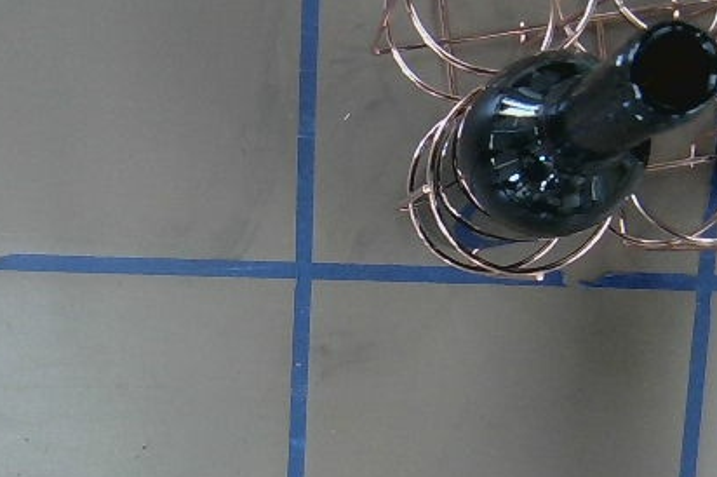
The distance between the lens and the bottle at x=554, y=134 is 11.2 inches.
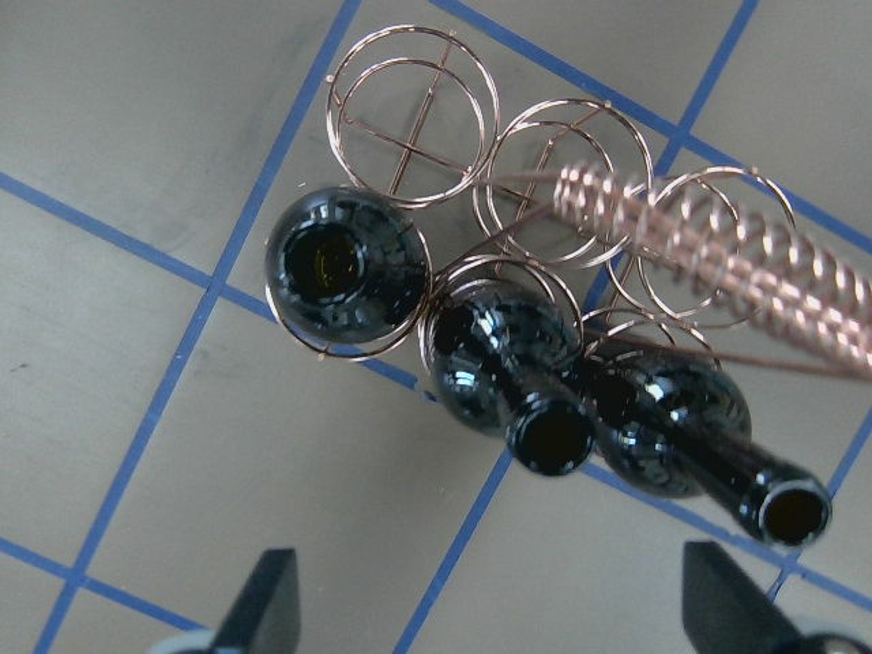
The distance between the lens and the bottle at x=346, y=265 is 10.3 inches.
